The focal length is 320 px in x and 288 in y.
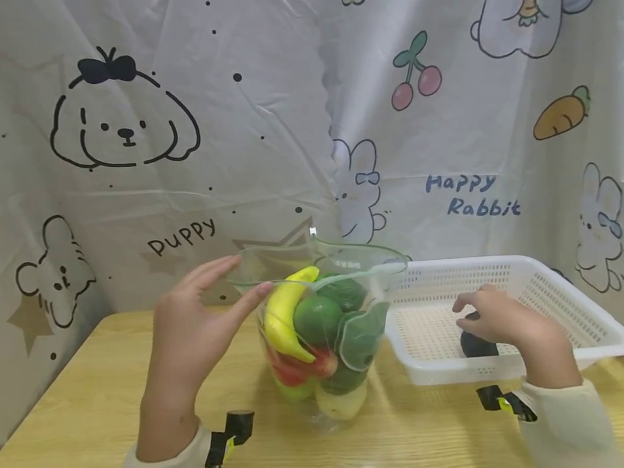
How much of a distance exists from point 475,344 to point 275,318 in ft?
1.180

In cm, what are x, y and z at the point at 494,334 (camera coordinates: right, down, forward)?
(21.0, 12.8, 36.7)

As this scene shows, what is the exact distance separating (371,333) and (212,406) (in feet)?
0.929

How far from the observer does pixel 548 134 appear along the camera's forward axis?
0.624 metres

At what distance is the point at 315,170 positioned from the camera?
590 millimetres

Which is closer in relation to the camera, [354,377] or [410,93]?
[354,377]

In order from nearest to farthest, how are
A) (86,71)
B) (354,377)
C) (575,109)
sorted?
(354,377), (86,71), (575,109)

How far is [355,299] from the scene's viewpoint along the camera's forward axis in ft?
1.447

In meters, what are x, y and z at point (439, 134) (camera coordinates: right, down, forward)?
(0.249, -0.216, 0.626)

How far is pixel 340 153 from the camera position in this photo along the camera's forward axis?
1.916 ft

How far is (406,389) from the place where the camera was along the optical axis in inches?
19.88

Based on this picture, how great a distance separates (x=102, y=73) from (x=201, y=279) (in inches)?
16.78

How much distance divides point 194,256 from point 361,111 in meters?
0.438

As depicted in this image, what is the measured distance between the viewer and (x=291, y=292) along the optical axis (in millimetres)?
418

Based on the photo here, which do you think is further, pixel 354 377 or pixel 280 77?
pixel 280 77

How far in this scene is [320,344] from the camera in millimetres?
371

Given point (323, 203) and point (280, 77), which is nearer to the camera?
point (280, 77)

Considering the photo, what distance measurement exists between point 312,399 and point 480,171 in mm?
562

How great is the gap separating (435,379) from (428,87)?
0.551m

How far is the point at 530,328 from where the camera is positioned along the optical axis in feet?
1.102

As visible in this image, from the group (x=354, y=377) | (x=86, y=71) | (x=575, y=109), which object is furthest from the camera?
(x=575, y=109)

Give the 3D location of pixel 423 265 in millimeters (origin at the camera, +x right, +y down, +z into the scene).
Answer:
(233, 71, 668)

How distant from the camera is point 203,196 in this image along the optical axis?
1.943 feet
